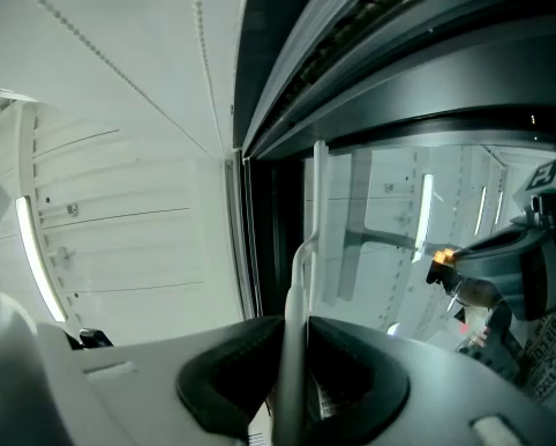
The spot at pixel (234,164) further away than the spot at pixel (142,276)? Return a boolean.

false

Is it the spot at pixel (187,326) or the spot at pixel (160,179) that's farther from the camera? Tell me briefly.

I think the spot at pixel (187,326).

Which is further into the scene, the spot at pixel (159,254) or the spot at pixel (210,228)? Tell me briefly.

The spot at pixel (159,254).

